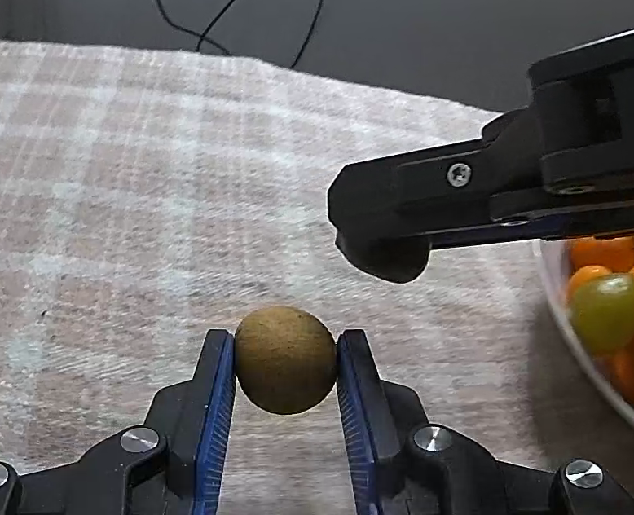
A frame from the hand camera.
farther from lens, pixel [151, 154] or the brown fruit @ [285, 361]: Pixel [151, 154].
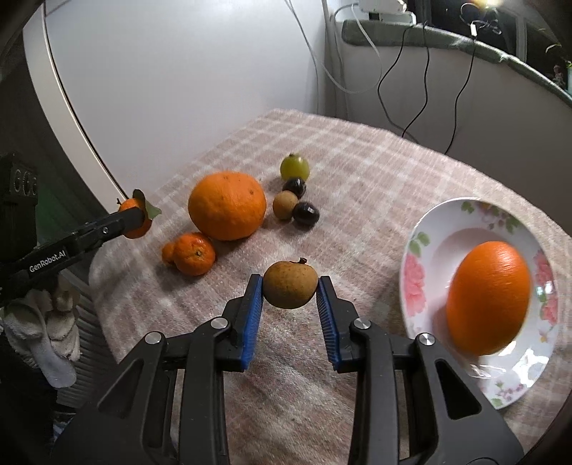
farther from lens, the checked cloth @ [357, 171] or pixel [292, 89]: Pixel [292, 89].
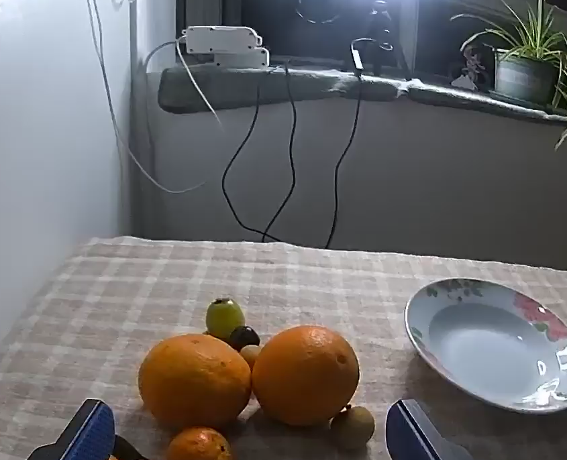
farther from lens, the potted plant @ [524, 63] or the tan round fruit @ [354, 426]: The potted plant.
